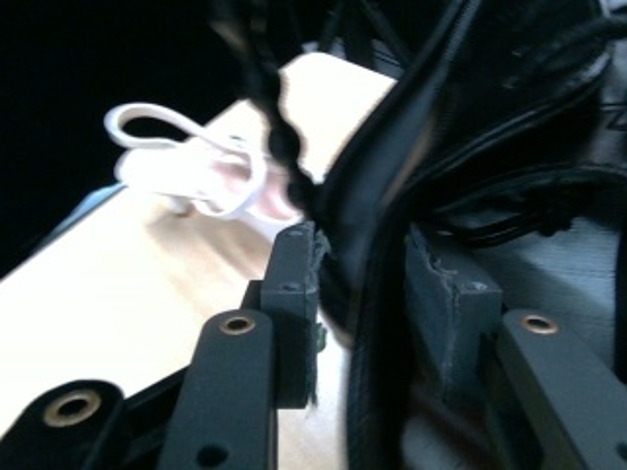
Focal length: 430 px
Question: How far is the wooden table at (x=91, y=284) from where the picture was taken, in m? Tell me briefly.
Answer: The distance from the camera to the wooden table at (x=91, y=284) is 0.380 metres.

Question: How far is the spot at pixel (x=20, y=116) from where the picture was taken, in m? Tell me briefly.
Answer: The distance from the camera to the spot at pixel (x=20, y=116) is 0.689 metres.

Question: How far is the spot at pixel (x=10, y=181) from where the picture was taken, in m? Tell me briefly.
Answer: The distance from the camera to the spot at pixel (x=10, y=181) is 0.697 metres.

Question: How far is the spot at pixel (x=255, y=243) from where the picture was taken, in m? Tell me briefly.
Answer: The distance from the camera to the spot at pixel (x=255, y=243) is 0.367 metres.

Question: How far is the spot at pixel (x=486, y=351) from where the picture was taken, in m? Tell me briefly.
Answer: The distance from the camera to the spot at pixel (x=486, y=351) is 0.075 metres.

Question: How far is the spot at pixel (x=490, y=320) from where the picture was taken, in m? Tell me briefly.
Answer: The distance from the camera to the spot at pixel (x=490, y=320) is 0.075 metres.

